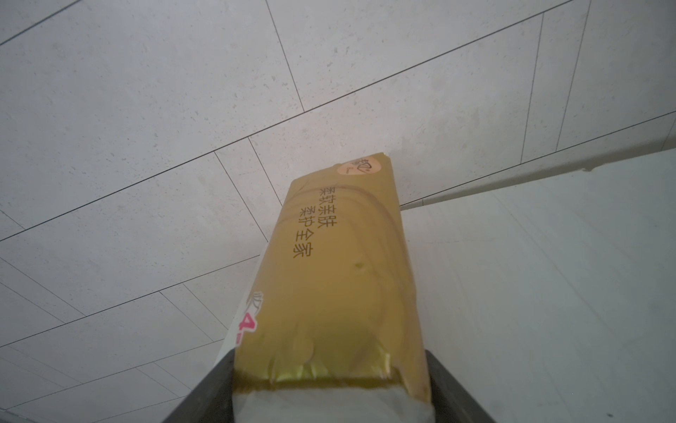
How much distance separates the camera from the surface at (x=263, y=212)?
28 centimeters
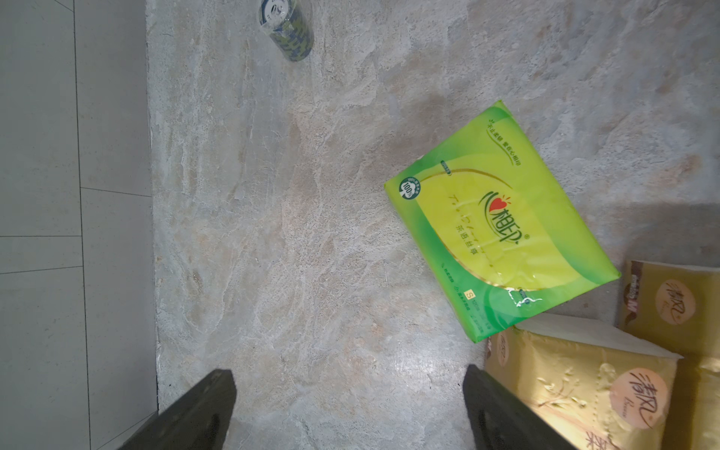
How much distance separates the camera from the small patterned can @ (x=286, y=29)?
23 centimeters
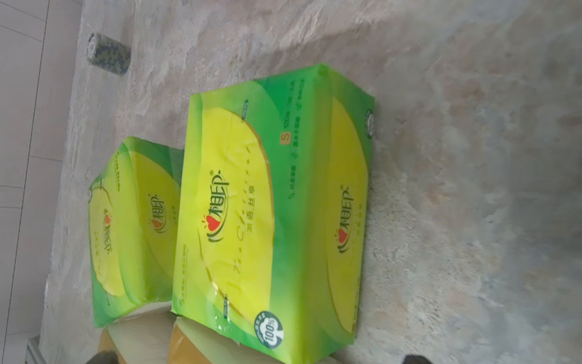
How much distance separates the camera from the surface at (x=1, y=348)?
54 centimeters
